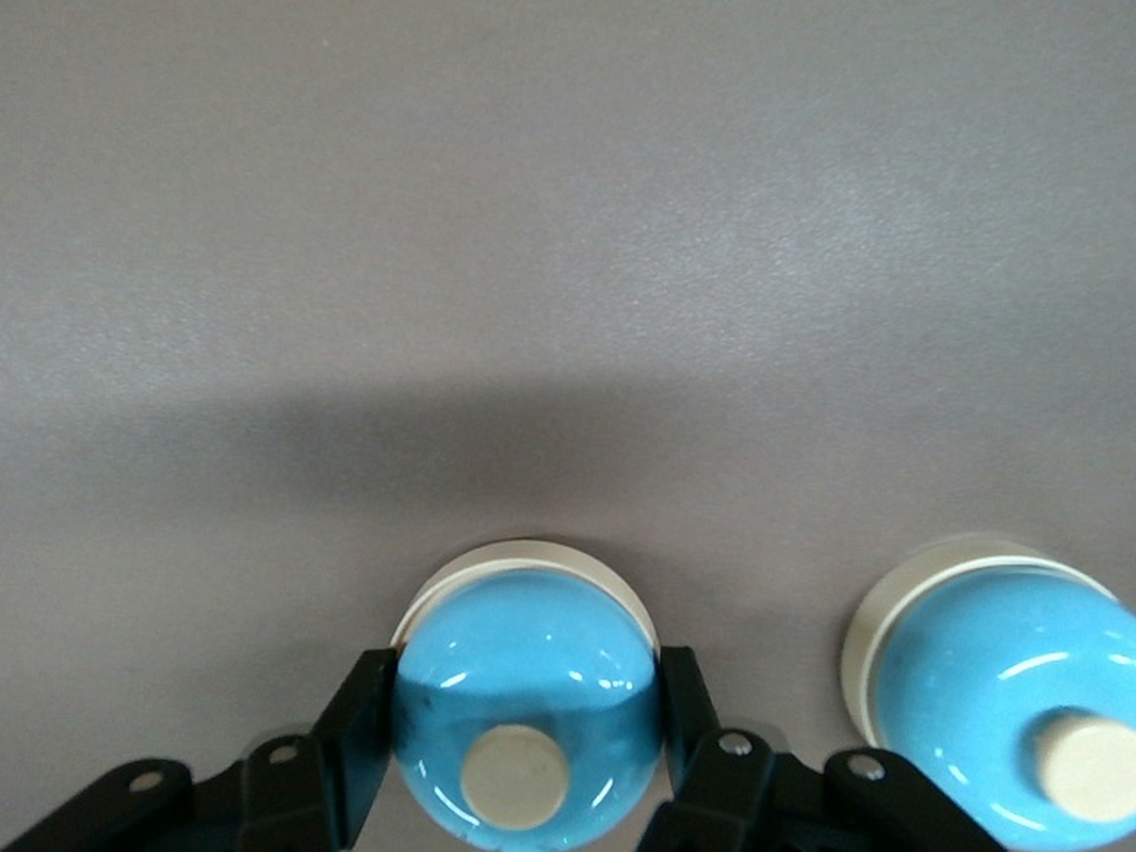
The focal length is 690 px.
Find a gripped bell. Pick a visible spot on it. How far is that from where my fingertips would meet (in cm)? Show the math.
Where the fingertips would meet: pixel (527, 678), depth ≈ 16.4 cm
Gripped bell: pixel (522, 684), depth ≈ 12.4 cm
Ahead = object depth - fingertip depth = 12.4 - 16.4 = -4.0 cm
Right of the fingertips ≈ 0.2 cm
Down from the fingertips ≈ -1.3 cm
Total distance = √(ahead² + right² + down²) = √((-4.0)² + 0.2² + (-1.3)²) = 4.2 cm
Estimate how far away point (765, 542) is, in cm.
16.2
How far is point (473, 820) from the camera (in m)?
0.125
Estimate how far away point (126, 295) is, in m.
0.165
